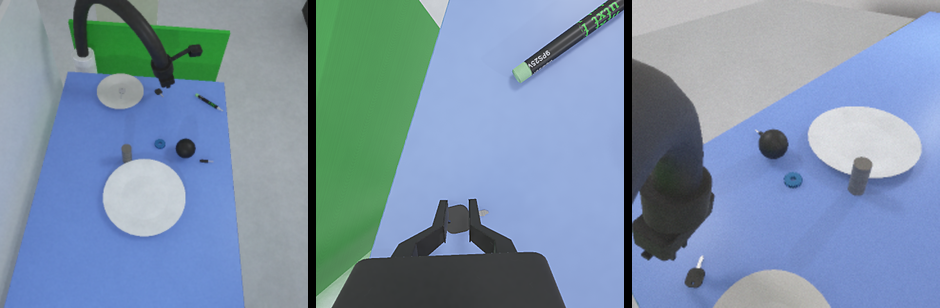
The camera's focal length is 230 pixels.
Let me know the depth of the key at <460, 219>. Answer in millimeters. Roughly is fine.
225 mm

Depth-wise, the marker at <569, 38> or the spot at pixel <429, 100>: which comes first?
The marker at <569, 38>

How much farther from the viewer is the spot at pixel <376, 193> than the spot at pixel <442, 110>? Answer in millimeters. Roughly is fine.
356 mm

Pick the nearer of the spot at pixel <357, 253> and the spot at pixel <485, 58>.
The spot at pixel <485, 58>

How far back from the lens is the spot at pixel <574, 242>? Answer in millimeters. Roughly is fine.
210 mm

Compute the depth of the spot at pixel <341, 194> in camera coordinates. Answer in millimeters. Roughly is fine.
443 mm

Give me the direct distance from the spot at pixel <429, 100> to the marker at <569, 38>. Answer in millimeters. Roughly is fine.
132 mm

